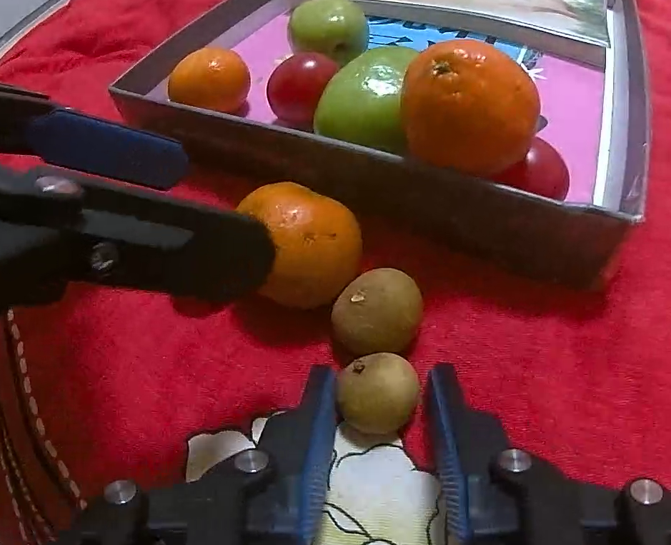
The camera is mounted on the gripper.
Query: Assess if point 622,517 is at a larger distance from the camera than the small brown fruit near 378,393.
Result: no
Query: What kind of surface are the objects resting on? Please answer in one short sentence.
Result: The objects rest on a red cloth with a pale printed design.
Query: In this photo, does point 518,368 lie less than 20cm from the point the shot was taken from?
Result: yes
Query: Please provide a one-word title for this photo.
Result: Fruit
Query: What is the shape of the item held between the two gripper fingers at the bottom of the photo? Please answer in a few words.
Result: Small and nearly spherical
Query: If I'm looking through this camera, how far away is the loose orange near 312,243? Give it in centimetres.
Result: 12.0cm
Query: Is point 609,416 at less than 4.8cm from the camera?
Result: no
